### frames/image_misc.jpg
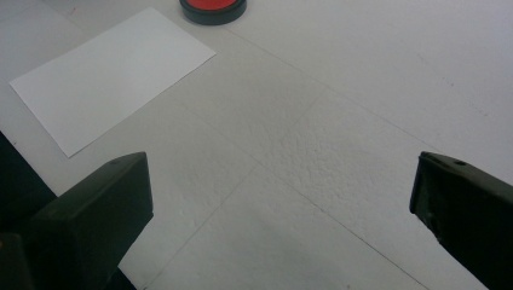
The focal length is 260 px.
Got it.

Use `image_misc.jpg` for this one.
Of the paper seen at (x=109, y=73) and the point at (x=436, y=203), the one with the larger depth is the paper seen at (x=109, y=73).
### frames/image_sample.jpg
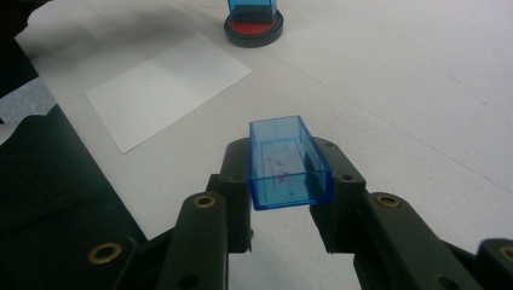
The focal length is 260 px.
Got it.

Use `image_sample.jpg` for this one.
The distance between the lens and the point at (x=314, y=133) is 8.8 inches.
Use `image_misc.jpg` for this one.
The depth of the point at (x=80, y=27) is 10.3 inches.
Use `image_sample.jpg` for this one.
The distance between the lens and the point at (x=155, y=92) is 10.6 inches.
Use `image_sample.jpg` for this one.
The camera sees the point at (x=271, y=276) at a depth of 6.5 inches.
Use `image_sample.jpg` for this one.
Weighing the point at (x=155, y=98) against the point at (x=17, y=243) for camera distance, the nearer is the point at (x=17, y=243).
